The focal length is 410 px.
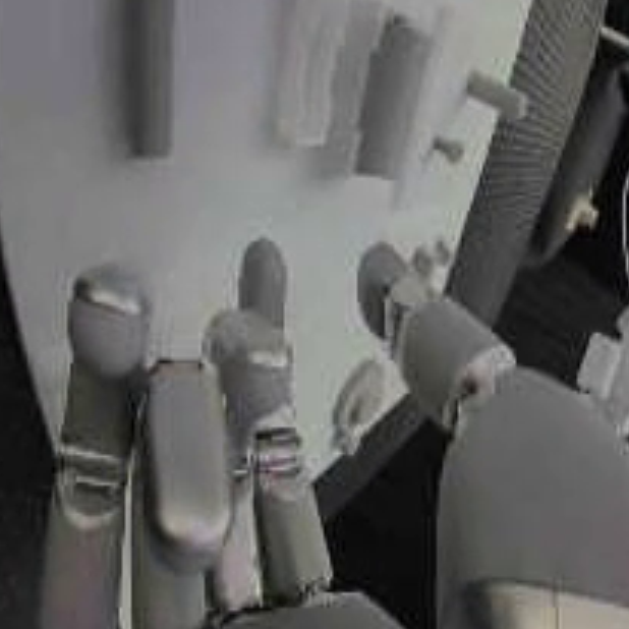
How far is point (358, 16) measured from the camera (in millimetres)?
161

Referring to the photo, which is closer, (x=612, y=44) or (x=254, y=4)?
(x=254, y=4)

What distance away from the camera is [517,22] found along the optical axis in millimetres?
299

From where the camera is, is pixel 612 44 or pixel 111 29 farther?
pixel 612 44

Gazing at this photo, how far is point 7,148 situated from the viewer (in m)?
0.10

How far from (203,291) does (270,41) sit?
89 mm

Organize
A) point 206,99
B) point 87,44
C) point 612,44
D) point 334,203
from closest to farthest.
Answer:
point 87,44 < point 206,99 < point 334,203 < point 612,44

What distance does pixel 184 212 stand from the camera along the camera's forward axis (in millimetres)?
155

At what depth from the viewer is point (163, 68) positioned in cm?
10.8

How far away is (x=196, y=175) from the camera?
0.15 m

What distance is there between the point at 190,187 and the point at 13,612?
0.650 ft

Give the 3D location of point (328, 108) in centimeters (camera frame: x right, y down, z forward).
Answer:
(0.6, -7.3, 17.3)

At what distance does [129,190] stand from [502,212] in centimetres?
47.6

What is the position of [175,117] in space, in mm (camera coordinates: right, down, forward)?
(-49, -56, 135)

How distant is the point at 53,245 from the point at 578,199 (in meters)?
1.72

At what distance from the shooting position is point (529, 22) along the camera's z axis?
1.062 feet

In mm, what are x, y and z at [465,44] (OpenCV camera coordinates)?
(100, -149, 247)

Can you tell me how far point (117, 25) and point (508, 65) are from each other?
32.9 centimetres

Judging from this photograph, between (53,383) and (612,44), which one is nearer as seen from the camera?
(53,383)

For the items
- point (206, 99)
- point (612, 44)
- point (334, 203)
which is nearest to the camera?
point (206, 99)

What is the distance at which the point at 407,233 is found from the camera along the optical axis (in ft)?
1.00

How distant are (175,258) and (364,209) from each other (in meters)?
0.13

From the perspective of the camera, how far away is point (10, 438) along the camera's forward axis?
0.13m
